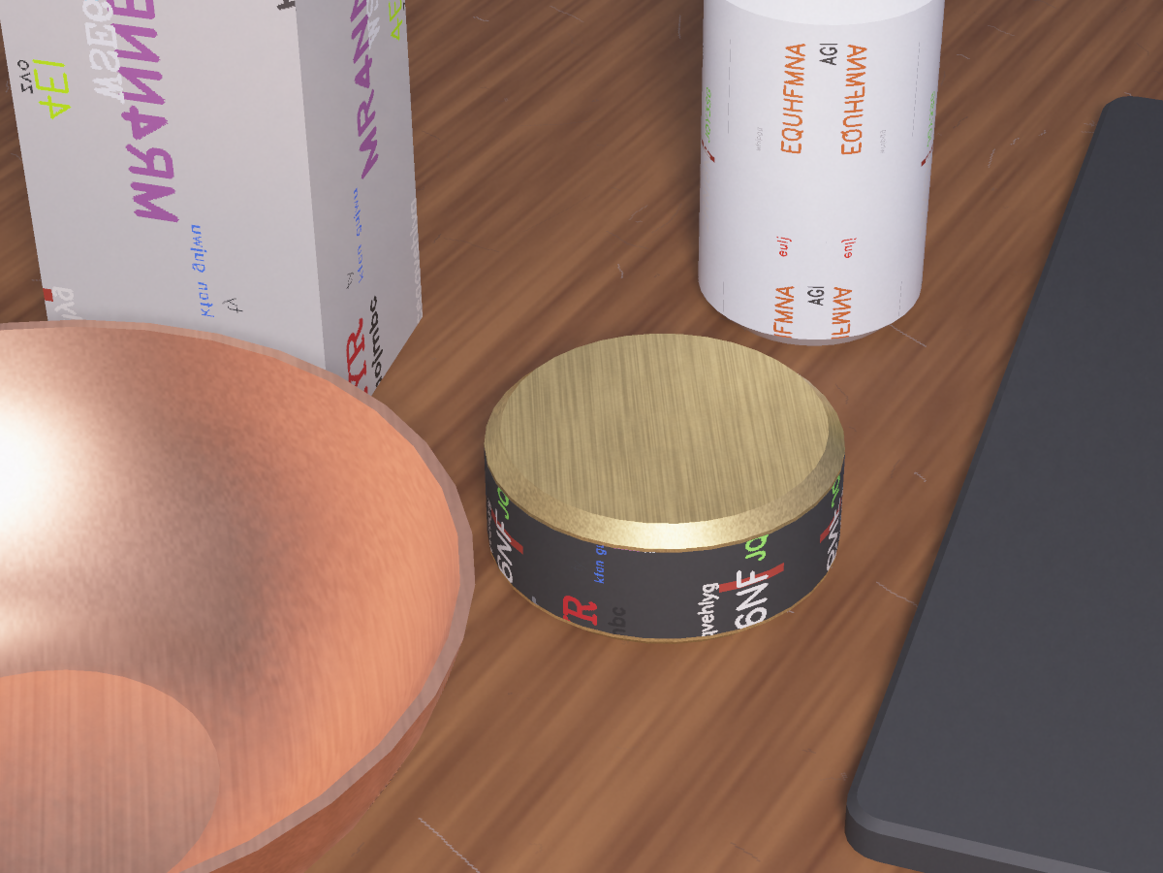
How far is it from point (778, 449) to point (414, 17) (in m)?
0.32

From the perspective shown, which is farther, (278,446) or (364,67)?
(364,67)

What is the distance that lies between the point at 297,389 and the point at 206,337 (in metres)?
0.03

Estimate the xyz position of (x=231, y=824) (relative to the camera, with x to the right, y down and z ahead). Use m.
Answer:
(-0.073, 0.081, 0.528)

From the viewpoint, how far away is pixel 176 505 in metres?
0.58

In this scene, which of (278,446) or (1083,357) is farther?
(1083,357)

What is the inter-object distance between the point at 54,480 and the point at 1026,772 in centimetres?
23.1

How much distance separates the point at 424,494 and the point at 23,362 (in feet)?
0.36

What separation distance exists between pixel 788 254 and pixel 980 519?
99 millimetres

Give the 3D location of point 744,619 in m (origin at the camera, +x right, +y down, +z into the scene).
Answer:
(0.037, 0.042, 0.578)

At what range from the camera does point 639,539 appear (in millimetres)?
562

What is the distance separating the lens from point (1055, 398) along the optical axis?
64.0 cm

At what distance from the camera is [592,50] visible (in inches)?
32.46

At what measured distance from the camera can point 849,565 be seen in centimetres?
60.5

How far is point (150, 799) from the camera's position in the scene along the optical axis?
0.54m

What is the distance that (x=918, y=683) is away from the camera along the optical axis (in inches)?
21.74

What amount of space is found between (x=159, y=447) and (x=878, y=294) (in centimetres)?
20.1

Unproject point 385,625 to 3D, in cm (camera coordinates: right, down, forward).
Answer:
(-4.2, 4.0, 54.1)

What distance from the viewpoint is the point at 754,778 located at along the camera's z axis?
546 millimetres

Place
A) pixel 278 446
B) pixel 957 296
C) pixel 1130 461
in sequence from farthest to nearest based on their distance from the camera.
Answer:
pixel 957 296 > pixel 1130 461 > pixel 278 446

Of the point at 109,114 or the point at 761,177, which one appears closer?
the point at 109,114

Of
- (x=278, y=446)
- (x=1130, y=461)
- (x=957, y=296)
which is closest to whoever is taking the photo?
(x=278, y=446)

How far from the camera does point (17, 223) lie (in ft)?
2.42
